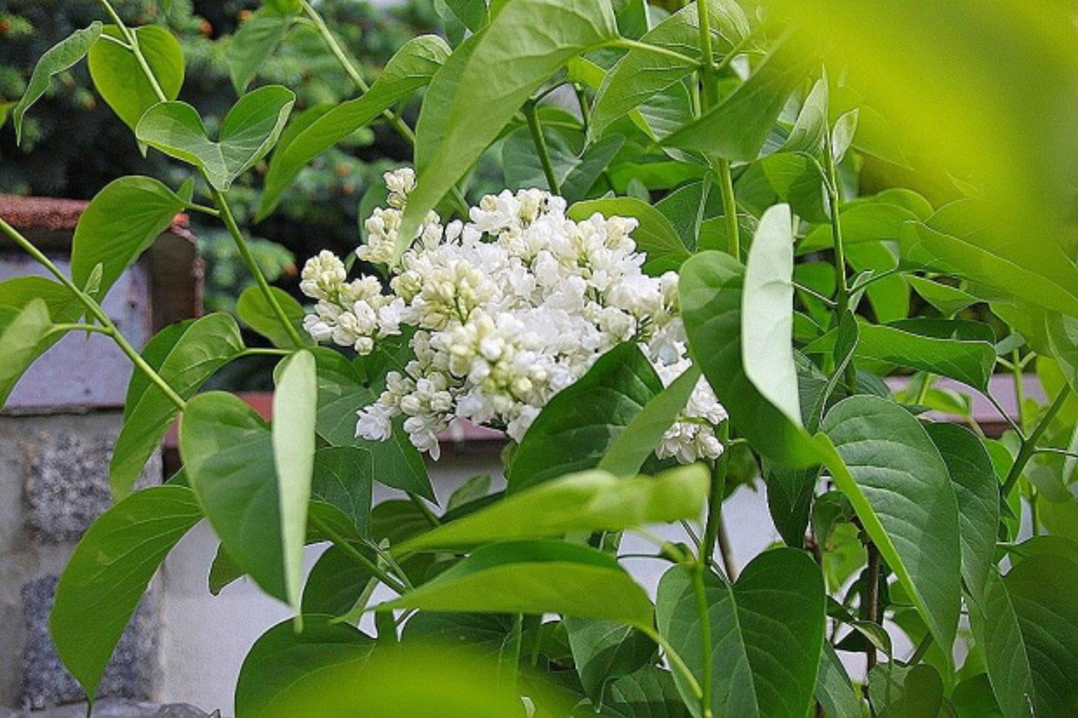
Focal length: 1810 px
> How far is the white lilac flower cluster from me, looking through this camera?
64.3 cm
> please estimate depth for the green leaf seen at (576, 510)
52.1 cm
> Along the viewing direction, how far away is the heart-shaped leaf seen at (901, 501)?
69.7 cm
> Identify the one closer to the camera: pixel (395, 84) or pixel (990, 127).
pixel (990, 127)
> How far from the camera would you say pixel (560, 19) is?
63.3 cm
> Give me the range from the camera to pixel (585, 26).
64.4 cm
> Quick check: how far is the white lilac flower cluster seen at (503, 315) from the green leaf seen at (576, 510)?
13.8 cm
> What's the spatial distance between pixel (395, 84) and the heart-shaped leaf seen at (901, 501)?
29.3 cm
